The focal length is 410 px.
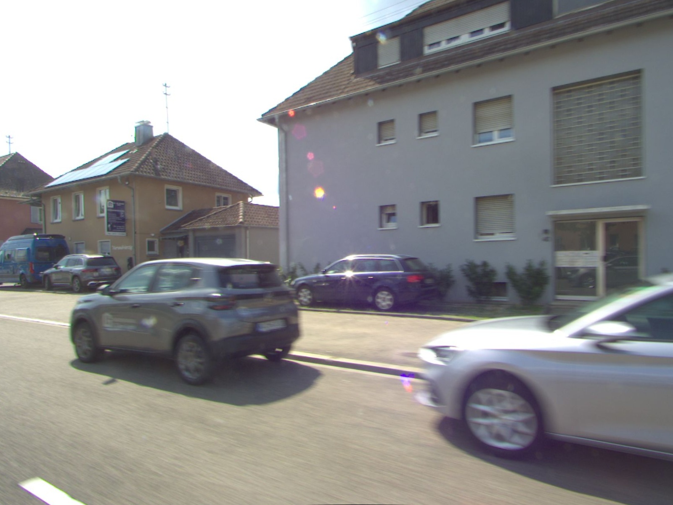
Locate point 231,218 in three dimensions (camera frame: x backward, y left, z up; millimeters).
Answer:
(-19995, 5019, 1556)

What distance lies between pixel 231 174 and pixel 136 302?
2334cm

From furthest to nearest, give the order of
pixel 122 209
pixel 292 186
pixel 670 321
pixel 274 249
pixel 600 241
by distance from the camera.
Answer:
1. pixel 122 209
2. pixel 274 249
3. pixel 292 186
4. pixel 600 241
5. pixel 670 321

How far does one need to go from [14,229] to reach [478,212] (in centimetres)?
3965

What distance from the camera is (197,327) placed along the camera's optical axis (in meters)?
5.26

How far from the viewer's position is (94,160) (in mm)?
28427

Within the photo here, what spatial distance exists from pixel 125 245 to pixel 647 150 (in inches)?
913

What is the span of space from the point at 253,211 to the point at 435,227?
36.3ft

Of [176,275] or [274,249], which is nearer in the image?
[176,275]

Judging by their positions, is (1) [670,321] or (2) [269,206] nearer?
(1) [670,321]

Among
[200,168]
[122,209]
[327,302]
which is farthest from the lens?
[200,168]

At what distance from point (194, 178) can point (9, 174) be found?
23884 millimetres

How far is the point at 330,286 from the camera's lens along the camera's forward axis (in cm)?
1171

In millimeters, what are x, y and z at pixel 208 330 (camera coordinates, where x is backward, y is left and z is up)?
(-5139, 1566, -925)

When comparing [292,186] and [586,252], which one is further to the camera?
[292,186]

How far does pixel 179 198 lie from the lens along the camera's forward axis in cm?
2439

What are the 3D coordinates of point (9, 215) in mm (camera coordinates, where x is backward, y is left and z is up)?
(-36144, 27400, 2964)

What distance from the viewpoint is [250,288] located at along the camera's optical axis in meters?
5.56

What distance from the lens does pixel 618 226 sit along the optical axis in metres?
10.5

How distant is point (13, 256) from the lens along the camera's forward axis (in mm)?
23672

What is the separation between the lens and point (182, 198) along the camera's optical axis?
80.0 feet

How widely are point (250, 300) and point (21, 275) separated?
23.6 meters

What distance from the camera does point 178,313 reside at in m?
5.42
